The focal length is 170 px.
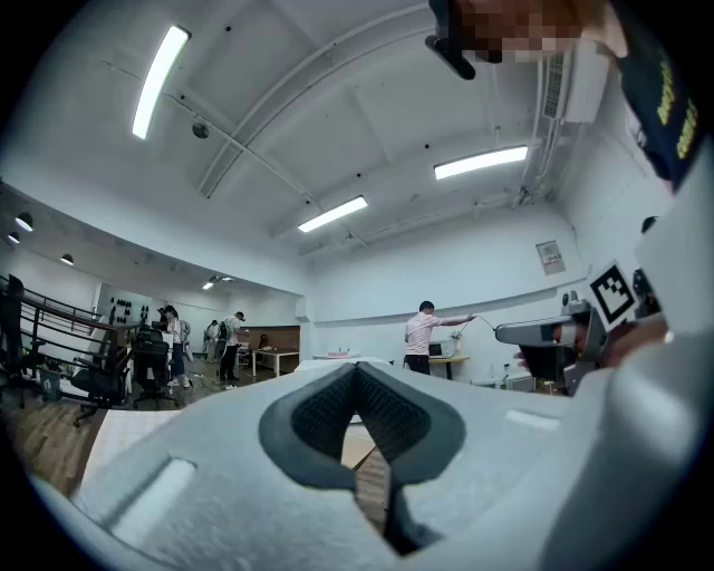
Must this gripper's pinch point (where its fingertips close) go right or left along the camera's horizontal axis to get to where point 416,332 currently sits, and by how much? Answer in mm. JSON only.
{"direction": "right", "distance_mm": 774}

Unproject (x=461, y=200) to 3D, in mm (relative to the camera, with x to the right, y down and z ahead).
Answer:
(1785, -1385, 2422)

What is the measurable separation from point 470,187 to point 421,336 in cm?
262.2

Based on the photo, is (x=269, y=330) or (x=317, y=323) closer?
(x=317, y=323)

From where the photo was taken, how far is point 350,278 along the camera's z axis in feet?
12.246

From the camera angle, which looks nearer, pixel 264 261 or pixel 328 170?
pixel 328 170

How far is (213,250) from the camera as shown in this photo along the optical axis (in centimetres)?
228.3

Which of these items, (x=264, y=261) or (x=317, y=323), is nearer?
(x=264, y=261)

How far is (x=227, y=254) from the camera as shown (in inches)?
98.23

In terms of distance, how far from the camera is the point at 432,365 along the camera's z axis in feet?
8.099

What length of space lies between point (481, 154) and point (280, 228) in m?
3.562

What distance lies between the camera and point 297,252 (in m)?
4.045

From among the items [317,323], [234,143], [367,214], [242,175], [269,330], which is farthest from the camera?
[269,330]

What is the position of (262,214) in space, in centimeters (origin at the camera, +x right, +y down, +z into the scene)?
(-186.4, -133.9, 298.3)

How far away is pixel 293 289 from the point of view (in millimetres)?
3777

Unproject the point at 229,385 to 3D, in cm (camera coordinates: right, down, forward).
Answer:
(-261.9, 215.1, 265.8)

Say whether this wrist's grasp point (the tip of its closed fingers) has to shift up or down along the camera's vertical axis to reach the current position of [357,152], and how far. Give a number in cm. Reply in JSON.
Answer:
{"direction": "up", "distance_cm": 183.2}

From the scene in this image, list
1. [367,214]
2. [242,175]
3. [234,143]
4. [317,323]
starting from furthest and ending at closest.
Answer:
1. [317,323]
2. [367,214]
3. [242,175]
4. [234,143]

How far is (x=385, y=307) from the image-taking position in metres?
3.213

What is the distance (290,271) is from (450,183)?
12.020ft

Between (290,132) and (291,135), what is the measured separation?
0.049 m

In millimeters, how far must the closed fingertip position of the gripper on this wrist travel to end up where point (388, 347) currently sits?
3249

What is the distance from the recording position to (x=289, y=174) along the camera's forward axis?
88.10 inches

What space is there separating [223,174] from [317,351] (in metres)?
3.978

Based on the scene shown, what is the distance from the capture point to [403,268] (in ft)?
10.502

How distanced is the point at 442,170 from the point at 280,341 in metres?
5.201

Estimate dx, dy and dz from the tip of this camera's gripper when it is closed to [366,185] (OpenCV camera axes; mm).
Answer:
(149, -1508, 2232)
